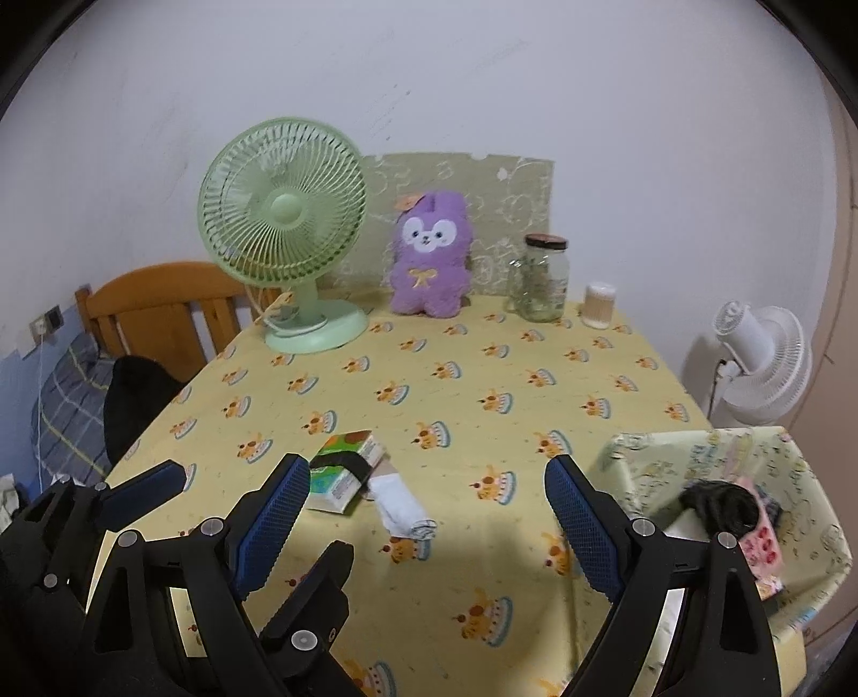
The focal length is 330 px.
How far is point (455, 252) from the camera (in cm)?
52.3
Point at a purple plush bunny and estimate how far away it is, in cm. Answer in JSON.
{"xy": [430, 279], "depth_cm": 52.8}
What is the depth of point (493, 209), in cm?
56.2
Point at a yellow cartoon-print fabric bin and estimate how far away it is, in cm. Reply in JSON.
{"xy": [644, 470], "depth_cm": 17.3}
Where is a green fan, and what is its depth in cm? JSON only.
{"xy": [281, 209], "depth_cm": 31.5}
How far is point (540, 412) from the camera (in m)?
0.344
